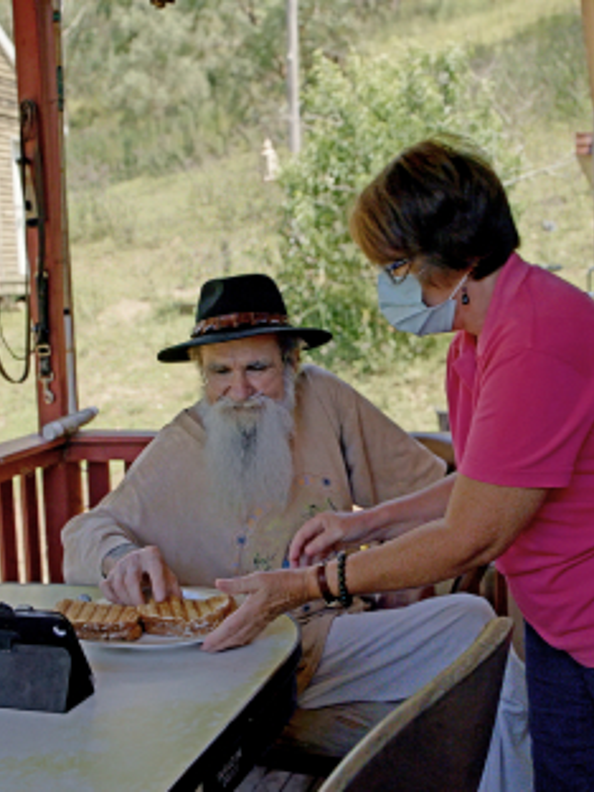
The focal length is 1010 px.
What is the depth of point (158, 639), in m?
1.629
